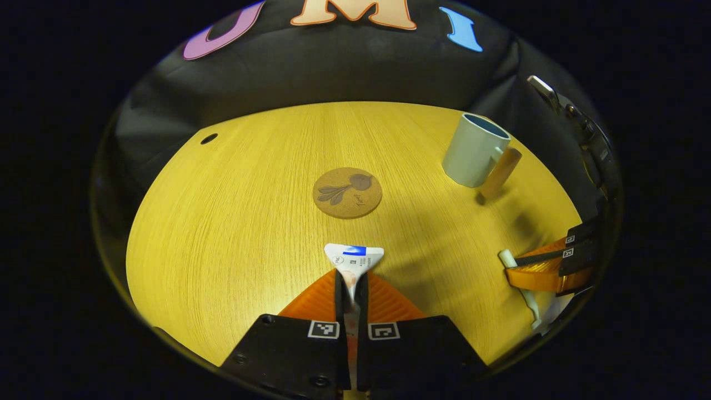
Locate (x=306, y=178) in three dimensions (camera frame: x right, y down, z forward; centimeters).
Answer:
(-7.1, -4.4, 25.5)

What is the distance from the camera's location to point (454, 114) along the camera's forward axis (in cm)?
49.3

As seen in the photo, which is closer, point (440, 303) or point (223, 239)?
point (440, 303)

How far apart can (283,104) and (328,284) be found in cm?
57.0

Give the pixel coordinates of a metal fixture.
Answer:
[577,120]

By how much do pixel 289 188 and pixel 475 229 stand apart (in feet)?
0.878

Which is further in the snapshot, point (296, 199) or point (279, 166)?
point (279, 166)

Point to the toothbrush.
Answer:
(507,257)

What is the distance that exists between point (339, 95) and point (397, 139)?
0.295 m

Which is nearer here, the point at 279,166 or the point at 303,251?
the point at 303,251

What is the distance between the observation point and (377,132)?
1.156 feet

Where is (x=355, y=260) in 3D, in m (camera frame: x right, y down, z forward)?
(0.000, 0.054, 0.144)

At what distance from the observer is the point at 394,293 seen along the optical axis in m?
0.107

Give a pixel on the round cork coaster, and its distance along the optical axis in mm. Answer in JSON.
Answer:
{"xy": [347, 192], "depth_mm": 230}

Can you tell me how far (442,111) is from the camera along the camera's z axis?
495mm

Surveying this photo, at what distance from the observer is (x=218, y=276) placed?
0.147 meters

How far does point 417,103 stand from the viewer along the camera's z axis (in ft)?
1.657

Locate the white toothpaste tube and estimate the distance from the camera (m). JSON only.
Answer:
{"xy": [354, 257], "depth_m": 0.147}

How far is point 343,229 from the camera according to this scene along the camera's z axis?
197 millimetres

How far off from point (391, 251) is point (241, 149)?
0.364m

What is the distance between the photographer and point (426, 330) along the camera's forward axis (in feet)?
0.197
